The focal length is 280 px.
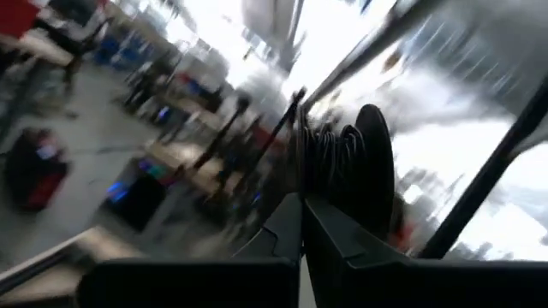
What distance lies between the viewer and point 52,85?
437.6cm

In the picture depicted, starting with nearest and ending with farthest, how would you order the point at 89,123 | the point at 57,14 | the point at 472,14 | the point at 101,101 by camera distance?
the point at 472,14
the point at 57,14
the point at 89,123
the point at 101,101

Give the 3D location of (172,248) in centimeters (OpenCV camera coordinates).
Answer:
(-93.9, 84.0, 251.2)

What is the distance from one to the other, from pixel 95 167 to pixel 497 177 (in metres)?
3.440

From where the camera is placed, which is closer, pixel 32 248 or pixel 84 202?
pixel 32 248

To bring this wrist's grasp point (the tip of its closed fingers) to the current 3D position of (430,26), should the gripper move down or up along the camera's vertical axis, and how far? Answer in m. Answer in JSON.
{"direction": "up", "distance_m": 1.084}

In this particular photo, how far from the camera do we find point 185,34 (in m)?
5.046

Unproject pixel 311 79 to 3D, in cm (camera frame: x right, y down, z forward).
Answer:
(62.3, -135.6, 487.2)

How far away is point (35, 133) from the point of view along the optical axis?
6.454 ft

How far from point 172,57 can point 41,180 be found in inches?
152.06

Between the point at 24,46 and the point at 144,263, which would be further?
the point at 24,46

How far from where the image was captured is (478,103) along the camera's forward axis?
8.387 feet

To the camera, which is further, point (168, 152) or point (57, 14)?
point (57, 14)

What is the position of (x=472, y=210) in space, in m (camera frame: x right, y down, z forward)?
(0.465, 0.127, 0.649)

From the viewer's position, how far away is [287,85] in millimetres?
4921

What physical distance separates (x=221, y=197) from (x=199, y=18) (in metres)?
4.059

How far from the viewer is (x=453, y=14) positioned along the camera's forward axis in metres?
2.192

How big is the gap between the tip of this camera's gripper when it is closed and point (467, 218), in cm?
71.2

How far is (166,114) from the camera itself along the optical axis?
5008 mm

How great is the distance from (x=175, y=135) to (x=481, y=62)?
4.393 m

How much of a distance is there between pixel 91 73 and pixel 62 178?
3840mm

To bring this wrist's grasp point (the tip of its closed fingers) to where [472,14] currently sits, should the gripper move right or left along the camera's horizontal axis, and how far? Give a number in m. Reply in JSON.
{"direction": "right", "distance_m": 1.569}

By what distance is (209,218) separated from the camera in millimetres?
3500

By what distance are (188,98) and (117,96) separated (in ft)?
4.328

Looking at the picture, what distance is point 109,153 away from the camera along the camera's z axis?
3.565m

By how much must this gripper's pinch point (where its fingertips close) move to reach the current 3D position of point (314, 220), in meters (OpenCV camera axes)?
(0.001, 0.000, -0.027)

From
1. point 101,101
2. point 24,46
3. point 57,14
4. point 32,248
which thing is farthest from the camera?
point 101,101
